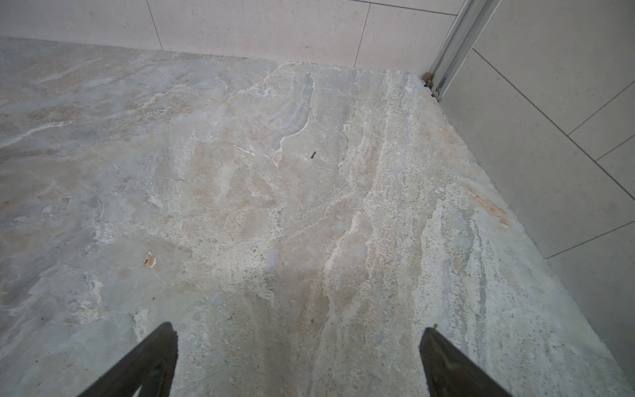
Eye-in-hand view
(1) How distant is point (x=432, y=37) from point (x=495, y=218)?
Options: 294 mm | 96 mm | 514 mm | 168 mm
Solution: 294 mm
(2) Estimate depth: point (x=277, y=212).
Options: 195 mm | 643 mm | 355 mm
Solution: 195 mm
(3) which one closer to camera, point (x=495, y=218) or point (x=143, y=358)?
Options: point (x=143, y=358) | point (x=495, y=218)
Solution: point (x=143, y=358)
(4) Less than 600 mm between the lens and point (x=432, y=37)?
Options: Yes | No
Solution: Yes
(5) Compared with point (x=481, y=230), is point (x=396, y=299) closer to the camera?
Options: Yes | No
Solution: Yes
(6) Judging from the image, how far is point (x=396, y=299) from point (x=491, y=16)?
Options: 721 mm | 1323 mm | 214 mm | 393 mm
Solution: 393 mm
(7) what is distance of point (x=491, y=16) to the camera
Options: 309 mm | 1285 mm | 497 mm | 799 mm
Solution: 309 mm
